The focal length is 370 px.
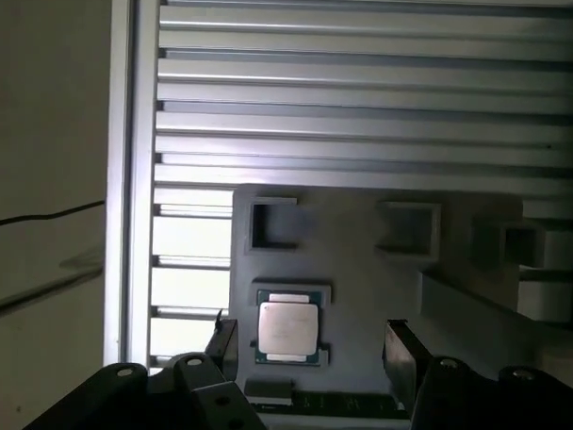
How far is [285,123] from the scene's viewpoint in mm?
282

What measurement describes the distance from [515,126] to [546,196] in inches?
2.29

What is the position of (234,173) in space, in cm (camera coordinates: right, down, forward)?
(-4.0, -3.1, 28.4)

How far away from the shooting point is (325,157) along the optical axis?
283 mm

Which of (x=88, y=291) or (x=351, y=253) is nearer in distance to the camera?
(x=351, y=253)

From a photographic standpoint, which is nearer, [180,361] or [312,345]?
[180,361]

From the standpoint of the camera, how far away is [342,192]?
0.279 m

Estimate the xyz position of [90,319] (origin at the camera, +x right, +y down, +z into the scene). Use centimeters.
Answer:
(-59.6, 31.8, 111.9)

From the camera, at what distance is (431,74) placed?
280 mm

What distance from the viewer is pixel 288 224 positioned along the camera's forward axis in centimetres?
27.8

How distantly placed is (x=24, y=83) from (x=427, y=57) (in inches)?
48.57

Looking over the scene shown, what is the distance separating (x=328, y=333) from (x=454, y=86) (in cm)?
20.9

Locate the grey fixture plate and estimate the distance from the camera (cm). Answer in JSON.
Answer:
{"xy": [356, 268], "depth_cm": 27.9}

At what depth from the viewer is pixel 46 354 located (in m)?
1.127

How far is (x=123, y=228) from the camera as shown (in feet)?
0.936

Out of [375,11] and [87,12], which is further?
[87,12]

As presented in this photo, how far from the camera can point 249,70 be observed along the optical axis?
0.923 feet

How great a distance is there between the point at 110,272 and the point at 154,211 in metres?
0.058
